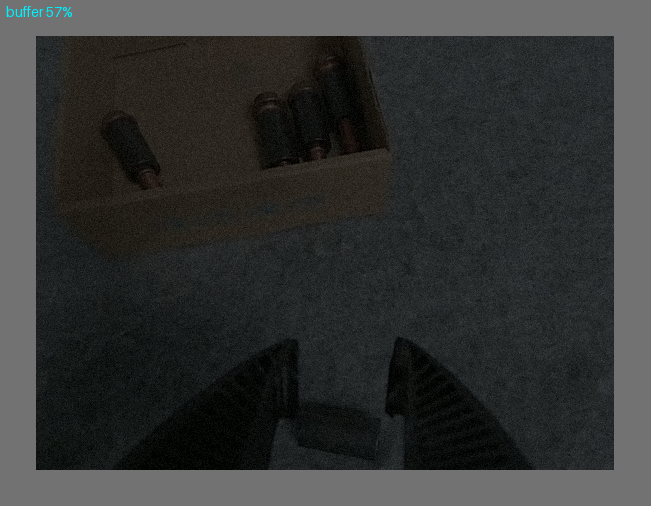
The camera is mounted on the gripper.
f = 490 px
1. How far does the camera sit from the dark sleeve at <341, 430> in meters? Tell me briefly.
Approximately 0.206 m.
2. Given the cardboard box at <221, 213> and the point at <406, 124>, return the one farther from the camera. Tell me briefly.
The point at <406, 124> is deeper.
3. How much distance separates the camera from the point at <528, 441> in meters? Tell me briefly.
0.209 m.
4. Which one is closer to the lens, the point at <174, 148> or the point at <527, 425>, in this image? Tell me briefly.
That's the point at <527, 425>.
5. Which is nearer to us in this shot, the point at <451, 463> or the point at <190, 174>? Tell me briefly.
I'd say the point at <451, 463>.
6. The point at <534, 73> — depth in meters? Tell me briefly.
Depth: 0.300 m.
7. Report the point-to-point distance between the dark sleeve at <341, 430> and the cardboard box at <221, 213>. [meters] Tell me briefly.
Estimated: 0.114 m.
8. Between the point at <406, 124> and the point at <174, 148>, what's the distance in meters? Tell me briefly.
Around 0.137 m, point to point.
